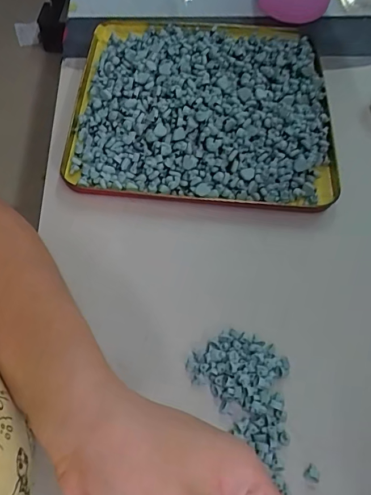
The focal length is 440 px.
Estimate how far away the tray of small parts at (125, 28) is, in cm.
42.0
